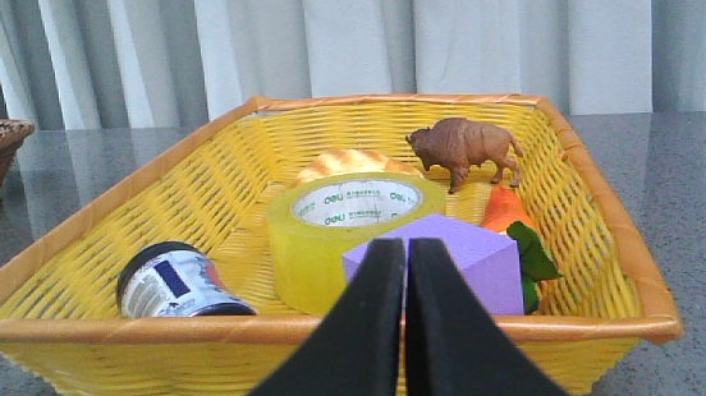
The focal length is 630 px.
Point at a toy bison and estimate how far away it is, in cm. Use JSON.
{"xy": [455, 144], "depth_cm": 50.7}
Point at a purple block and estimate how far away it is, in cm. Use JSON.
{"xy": [484, 254], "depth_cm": 28.2}
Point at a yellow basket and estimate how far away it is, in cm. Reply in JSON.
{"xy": [202, 196], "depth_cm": 44.8}
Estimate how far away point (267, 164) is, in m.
0.564
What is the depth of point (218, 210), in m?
0.460
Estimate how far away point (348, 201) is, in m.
0.429
